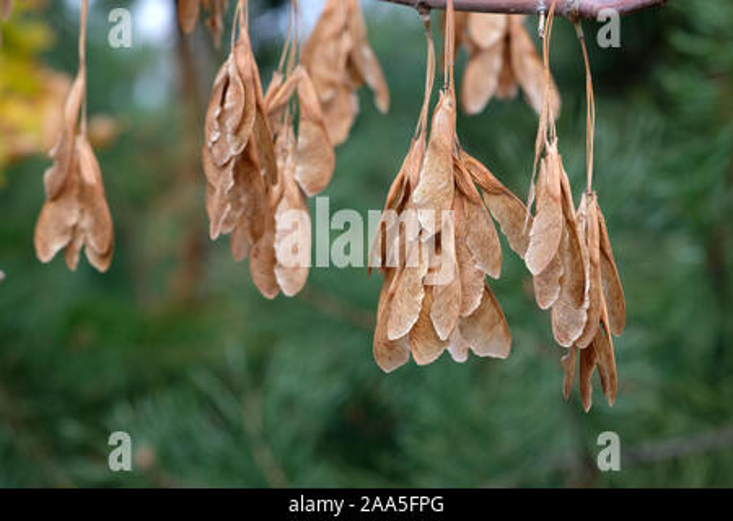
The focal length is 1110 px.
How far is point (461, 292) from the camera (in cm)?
24.2
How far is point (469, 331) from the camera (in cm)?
24.7
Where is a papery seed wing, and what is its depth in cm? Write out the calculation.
Position in the image: (292, 228)
Opposite edges: (289, 132), (292, 295)
Apparent size = √((292 - 289)² + (295 - 132)²) = 163 px
True size ≈ 4.0 cm
Distance = focal length × true size / apparent size = 1110 × 4.0 / 163 = 27.2 cm
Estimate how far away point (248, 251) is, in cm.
27.8
